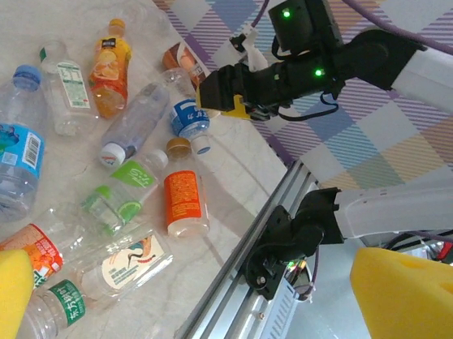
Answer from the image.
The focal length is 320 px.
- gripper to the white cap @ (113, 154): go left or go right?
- Left, that's it.
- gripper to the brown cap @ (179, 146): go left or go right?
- Left, that's it.
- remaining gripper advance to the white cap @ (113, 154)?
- 304mm in the pointing direction.
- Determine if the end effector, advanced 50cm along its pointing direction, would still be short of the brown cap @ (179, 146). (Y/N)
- N
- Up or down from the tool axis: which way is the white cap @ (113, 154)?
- Shift down.
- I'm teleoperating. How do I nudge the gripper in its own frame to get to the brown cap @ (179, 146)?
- It's 14mm left, 152mm down and 389mm forward.
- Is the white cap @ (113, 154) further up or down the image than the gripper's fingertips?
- The white cap @ (113, 154) is further up in the image.
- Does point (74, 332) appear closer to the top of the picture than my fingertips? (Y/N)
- N.
